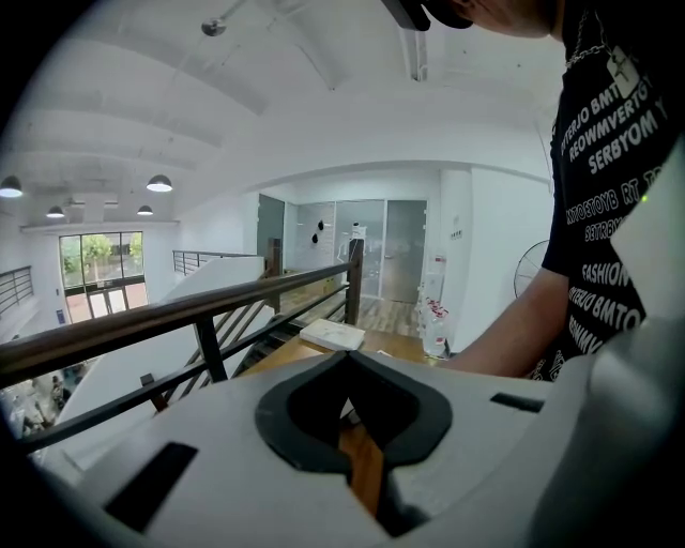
Query: Which is closer: the point at (349, 221), the point at (455, 334)?
Result: The point at (455, 334).
Query: Which of the point at (478, 286) and the point at (224, 379) is at the front, depth-wise?
Result: The point at (224, 379).
Query: Give me the range from the camera to the point at (467, 279). No need to be exact.
Result: 1.5 metres.
Query: Let me know the depth of the point at (478, 255). No need to be exact.
Result: 1.4 metres.
Query: Depth estimate for the point at (440, 269), please. No need to be exact.
Result: 2.6 metres.
Query: Find the real distance, not the image one, between the point at (455, 334) and the point at (224, 379). No need to be exact.
Result: 2.1 metres.
Query: How far does the point at (440, 269) sit from the point at (478, 255)? No need to be exact.
Result: 1.2 metres.
